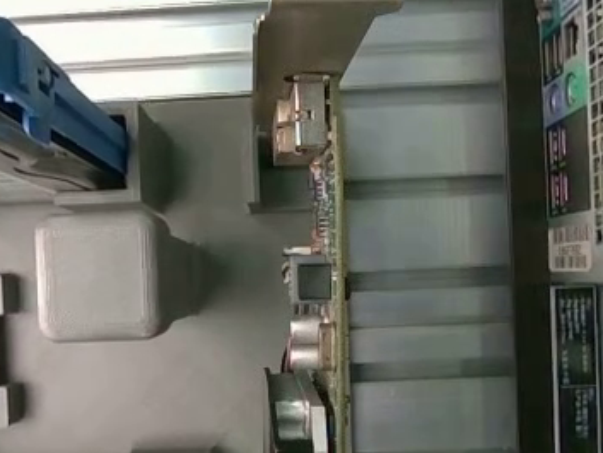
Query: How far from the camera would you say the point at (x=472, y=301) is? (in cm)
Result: About 29.3 cm.
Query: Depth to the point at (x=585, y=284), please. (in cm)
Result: That's 26.2 cm.
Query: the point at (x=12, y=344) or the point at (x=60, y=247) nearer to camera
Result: The closer one is the point at (x=60, y=247).
